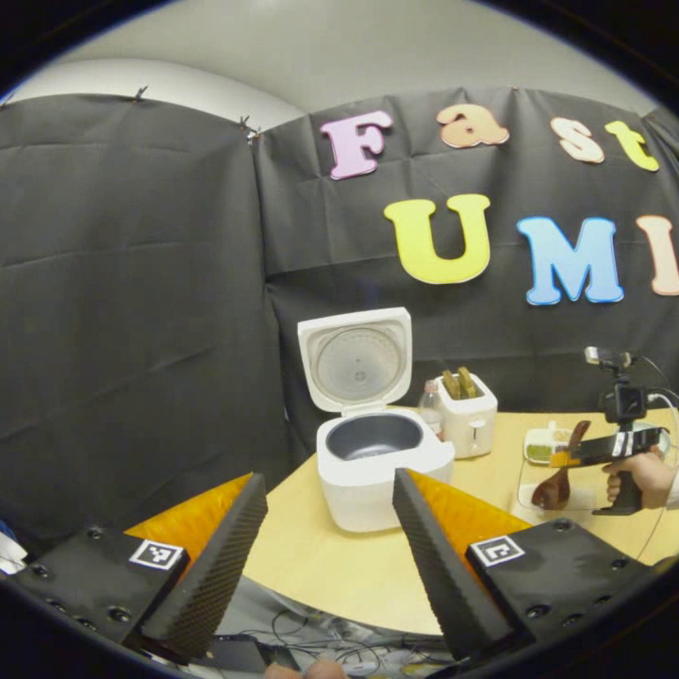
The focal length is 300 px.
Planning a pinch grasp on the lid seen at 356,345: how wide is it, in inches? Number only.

9.8

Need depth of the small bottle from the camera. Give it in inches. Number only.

27.4

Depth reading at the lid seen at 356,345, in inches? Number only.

26.5

